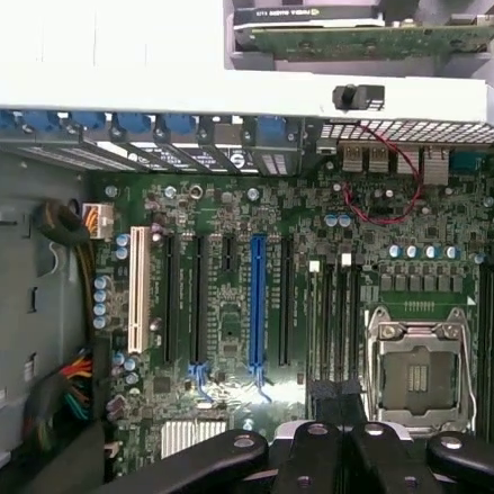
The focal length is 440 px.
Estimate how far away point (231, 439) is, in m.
0.092
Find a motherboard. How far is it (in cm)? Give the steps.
Pixel: (245, 292)
Endpoints: (95, 325), (479, 304)
Size in the image = sqrt((479 - 95)^2 + (325 - 304)^2) = 385 px
Real size: about 27.7 cm
Distance = focal length * real size / size in the image = 440 * 27.7 / 385 = 31.7 cm
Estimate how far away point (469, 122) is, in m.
0.175
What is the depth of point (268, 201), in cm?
32.3
